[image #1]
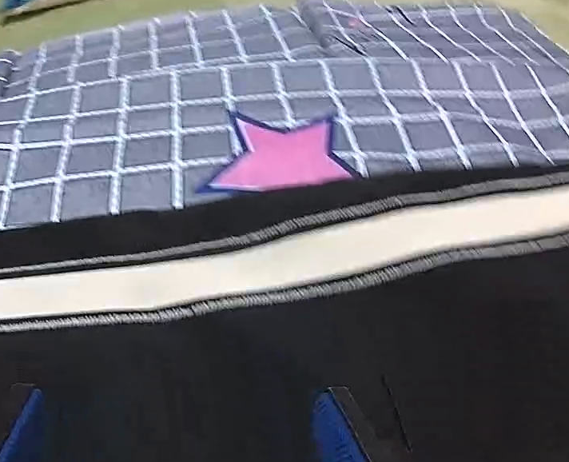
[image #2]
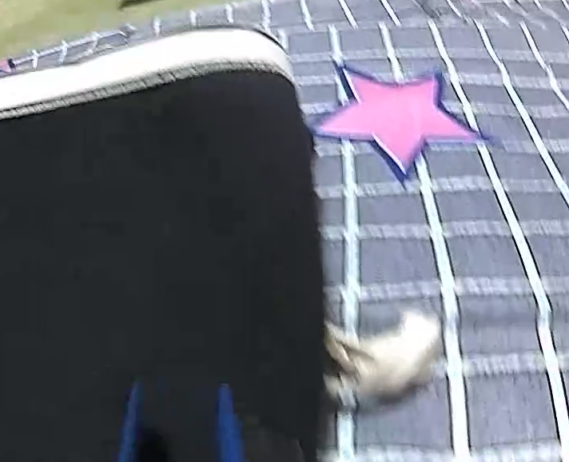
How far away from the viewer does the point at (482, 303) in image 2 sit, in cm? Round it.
That's 20 cm.

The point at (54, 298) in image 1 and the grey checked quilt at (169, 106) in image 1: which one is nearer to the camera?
Looks like the point at (54, 298) in image 1.

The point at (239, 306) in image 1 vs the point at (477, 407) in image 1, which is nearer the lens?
The closer one is the point at (477, 407) in image 1.

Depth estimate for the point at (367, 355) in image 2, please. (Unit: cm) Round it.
The depth is 17 cm.

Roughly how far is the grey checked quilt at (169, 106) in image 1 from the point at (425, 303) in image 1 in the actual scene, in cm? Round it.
I'd say 25 cm.

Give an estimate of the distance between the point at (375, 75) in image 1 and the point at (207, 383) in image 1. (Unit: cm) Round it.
~31 cm

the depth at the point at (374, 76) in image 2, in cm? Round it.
Estimated at 35 cm.

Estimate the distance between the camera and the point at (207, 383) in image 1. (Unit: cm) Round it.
I'd estimate 21 cm.

